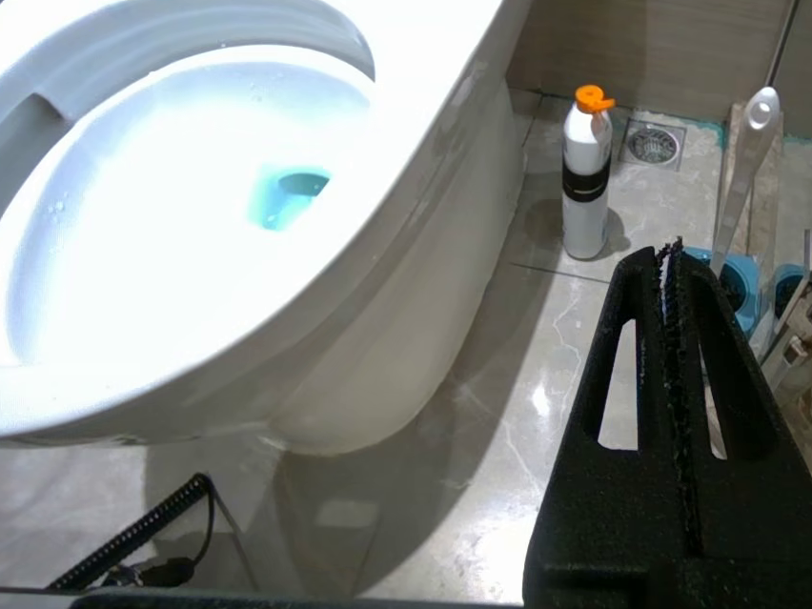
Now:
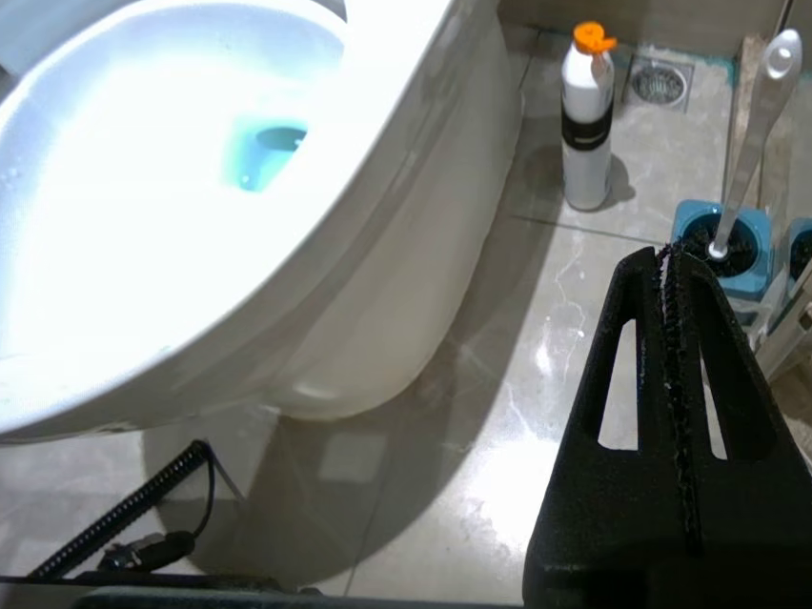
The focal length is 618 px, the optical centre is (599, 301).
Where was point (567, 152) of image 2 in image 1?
[567, 203]
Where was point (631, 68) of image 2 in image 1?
[627, 130]
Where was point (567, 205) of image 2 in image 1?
[566, 254]
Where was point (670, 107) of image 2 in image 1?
[663, 165]
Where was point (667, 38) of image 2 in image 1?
[661, 104]
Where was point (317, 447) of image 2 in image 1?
[317, 482]
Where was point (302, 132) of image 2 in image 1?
[324, 179]
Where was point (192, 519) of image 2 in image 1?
[190, 550]
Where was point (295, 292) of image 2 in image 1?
[319, 311]
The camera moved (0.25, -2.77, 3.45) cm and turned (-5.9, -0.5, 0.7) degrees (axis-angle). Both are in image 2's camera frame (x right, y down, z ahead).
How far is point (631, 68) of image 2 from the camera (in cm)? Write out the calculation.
Match in image 1: (627, 130)
Lens distortion: small
Without the rotation = (627, 130) rotated by (5.9, 0.5, -0.7) degrees = (631, 59)
Parallax in y = 59 - 68 = -9 px, too small to triangulate
Depth by eye ~ 97.9 cm
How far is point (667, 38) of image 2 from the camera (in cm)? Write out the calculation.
Match in image 1: (661, 104)
Lens distortion: small
Without the rotation = (661, 104) rotated by (5.9, 0.5, -0.7) degrees = (666, 30)
Parallax in y = 30 - 38 = -8 px, too small to triangulate
Depth by eye ~ 98.3 cm
